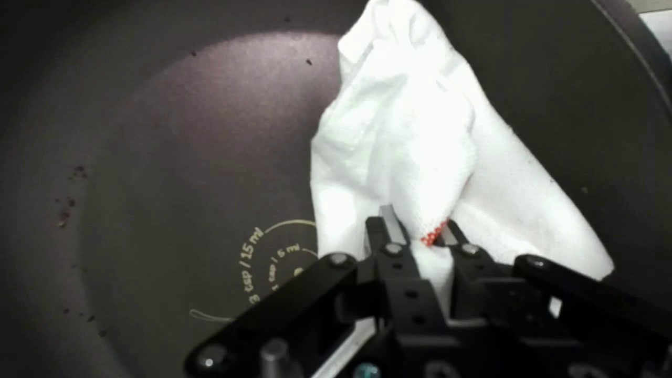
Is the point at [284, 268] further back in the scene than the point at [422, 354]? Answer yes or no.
yes
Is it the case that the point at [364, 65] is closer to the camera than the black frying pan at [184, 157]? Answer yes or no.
yes
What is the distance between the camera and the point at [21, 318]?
approximately 201 millimetres
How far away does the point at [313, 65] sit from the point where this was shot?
approximately 176 millimetres
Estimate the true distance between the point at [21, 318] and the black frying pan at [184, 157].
approximately 122 millimetres
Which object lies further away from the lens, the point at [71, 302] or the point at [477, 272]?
the point at [71, 302]
